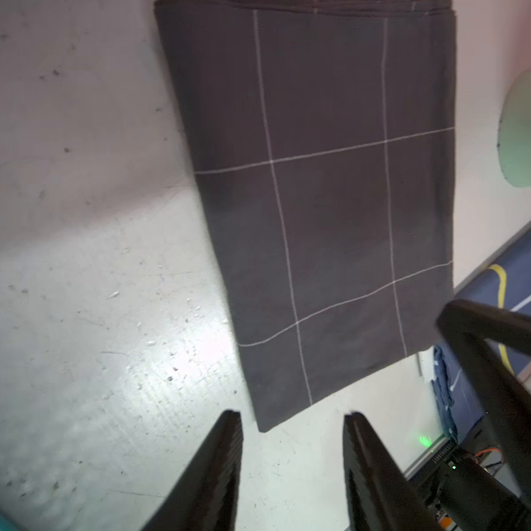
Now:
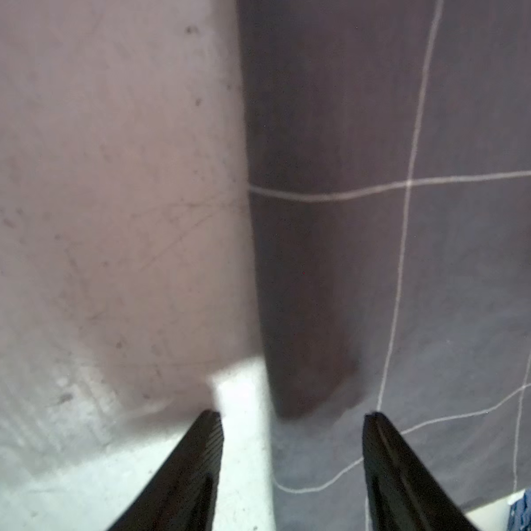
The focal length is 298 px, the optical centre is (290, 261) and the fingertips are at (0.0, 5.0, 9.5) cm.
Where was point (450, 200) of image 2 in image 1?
[298, 169]
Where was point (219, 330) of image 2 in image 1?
[191, 253]
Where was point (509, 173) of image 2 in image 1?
[328, 151]
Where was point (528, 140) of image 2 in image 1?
[334, 129]
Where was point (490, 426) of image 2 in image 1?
[375, 307]
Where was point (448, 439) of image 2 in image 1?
[347, 317]
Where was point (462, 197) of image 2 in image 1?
[301, 166]
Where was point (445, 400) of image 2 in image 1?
[336, 290]
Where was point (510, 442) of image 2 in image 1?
[394, 321]
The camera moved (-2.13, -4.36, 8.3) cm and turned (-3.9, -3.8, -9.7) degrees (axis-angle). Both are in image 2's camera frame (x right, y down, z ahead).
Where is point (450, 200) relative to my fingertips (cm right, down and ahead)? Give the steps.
In image 1: (298, 169)
Lens distortion: small
With the camera's turn undone = (298, 169) rotated by (3.9, 3.8, 9.7) degrees = (336, 150)
Parallax in x = 336 - 450 = -114 px
Pixels from centre = 336 - 290 = 46 px
Depth = (focal length * move right - pixels from centre * move ahead) / parallax = (298 * (-2.13) - 46 * 8.3) / (-114) = (-634.74 - 381.8) / (-114) = -1016.54 / (-114) = 8.9 cm
Right of the camera = (x - centre x) * depth / focal length = (450 - 290) * 8.9 / 298 = 4.8 cm
Down from the camera = (y - centre y) * depth / focal length = (200 - 261) * 8.9 / 298 = -1.8 cm
Offset = (right, down, depth) - fingertips = (4.8, -1.8, 8.9) - (0.0, 5.0, 9.5) = (4.8, -6.8, -0.6) cm
Between the fingers? no
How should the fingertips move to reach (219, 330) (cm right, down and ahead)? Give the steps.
In image 1: (191, 253)
Lens distortion: small
With the camera's turn undone = (191, 253) rotated by (3.9, 3.8, 9.7) degrees = (216, 218)
Parallax in y = 218 - 330 = -112 px
Pixels from centre = 218 - 261 = -43 px
Depth = (focal length * move down - pixels from centre * move ahead) / parallax = (298 * (-4.36) - (-43) * 8.3) / (-112) = (-1299.28 - (-356.9)) / (-112) = -942.38 / (-112) = 8.4 cm
Right of the camera = (x - centre x) * depth / focal length = (219 - 290) * 8.4 / 298 = -2.0 cm
Down from the camera = (y - centre y) * depth / focal length = (330 - 261) * 8.4 / 298 = 1.9 cm
Offset = (right, down, depth) - fingertips = (-2.0, 1.9, 8.4) - (0.0, 5.0, 9.5) = (-2.0, -3.1, -1.1) cm
Between the fingers? no
